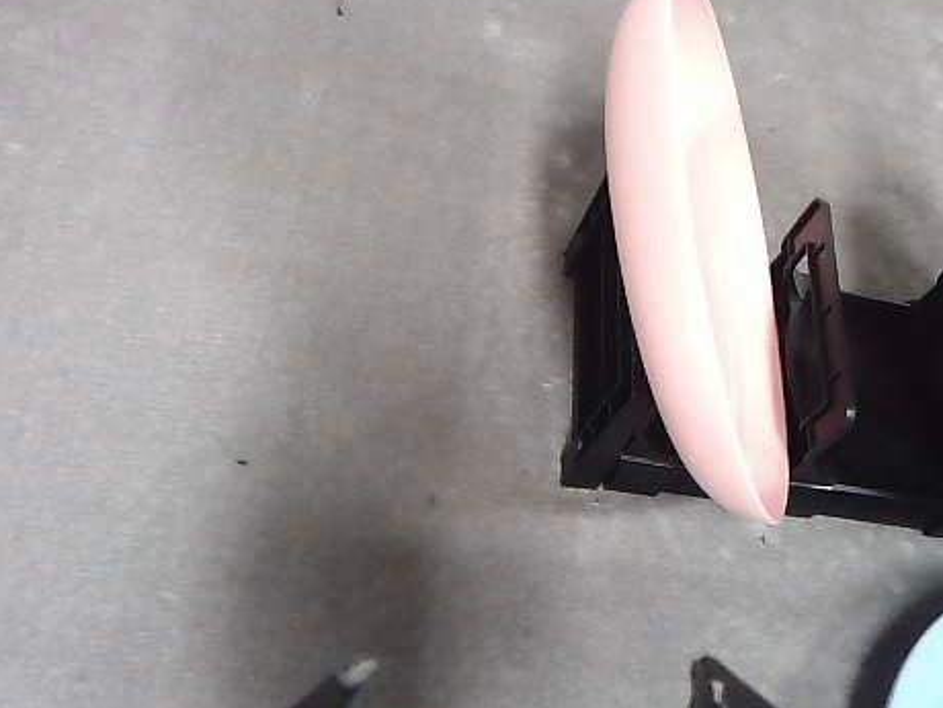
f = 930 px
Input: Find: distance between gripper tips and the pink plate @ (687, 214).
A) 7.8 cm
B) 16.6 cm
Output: B
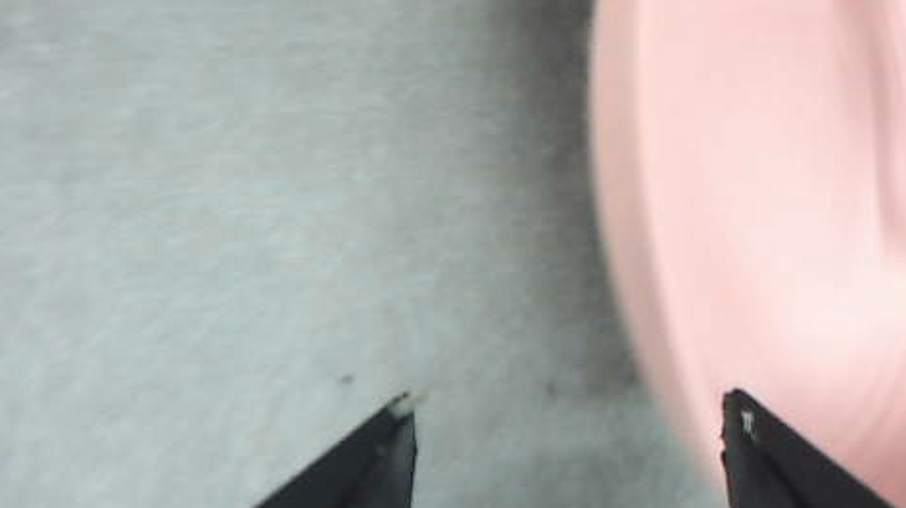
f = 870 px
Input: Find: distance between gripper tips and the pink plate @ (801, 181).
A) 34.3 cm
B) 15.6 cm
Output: B
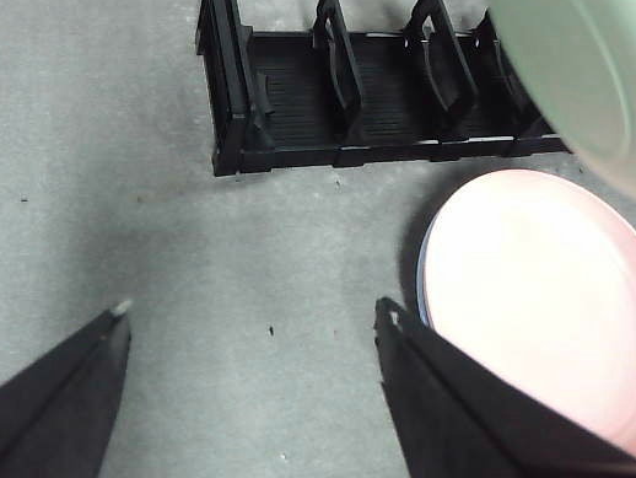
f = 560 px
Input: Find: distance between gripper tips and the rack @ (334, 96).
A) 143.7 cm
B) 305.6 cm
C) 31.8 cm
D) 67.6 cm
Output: C
